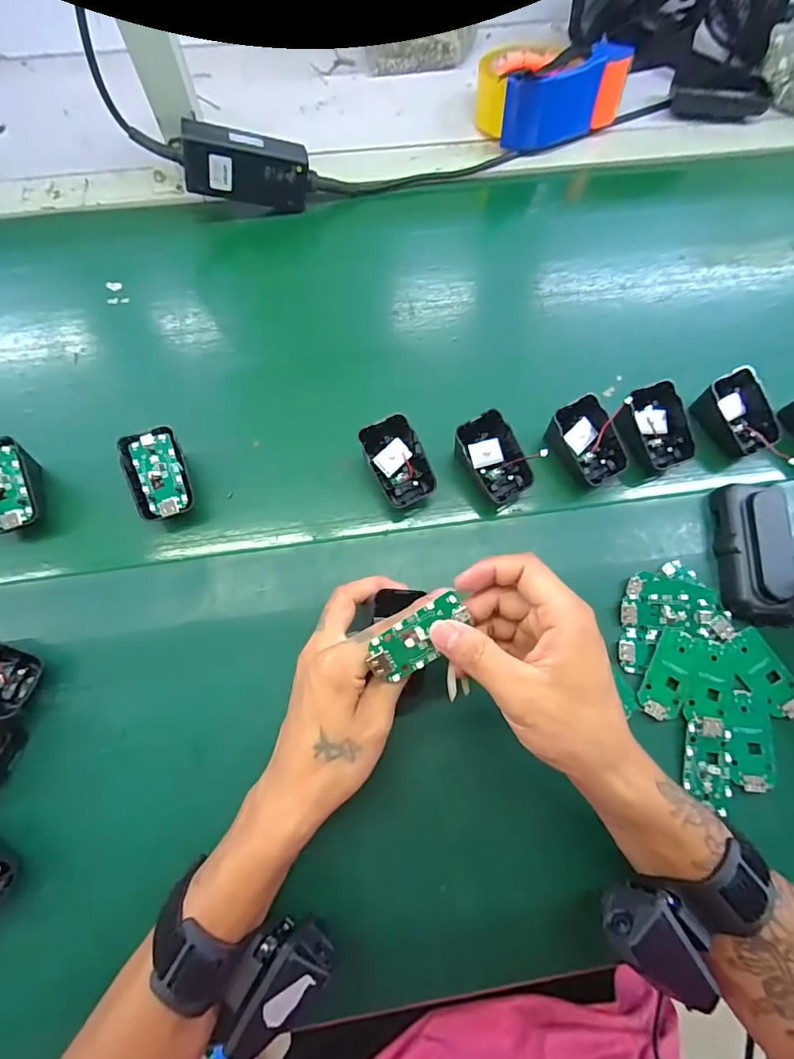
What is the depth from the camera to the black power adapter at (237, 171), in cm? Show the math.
Edge pixels: (181, 153), (310, 181)
Physical size parallel to the image plane ≈ 12.9 cm
Apparent size = √((310 − 181)² + (181 − 153)²) = 132 px
Focal length ≈ 470 px
Depth = focal length × physical size ÷ apparent size = 470 × 12.9 ÷ 132 = 45.9 cm
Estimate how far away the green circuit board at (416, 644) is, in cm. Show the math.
Edge pixels: (370, 670), (466, 609)
Physical size parallel to the image plane ≈ 6.6 cm
Apparent size = √((466 − 370)² + (670 − 609)²) = 114 px
Depth = focal length × physical size ÷ apparent size = 470 × 6.6 ÷ 114 = 27.2 cm
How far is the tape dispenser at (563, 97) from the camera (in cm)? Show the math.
Edge pixels: (475, 100), (623, 94)
Physical size parallel to the image plane ≈ 16.0 cm
Apparent size = √((623 − 475)² + (100 − 94)²) = 148 px
Depth = focal length × physical size ÷ apparent size = 470 × 16.0 ÷ 148 = 50.8 cm
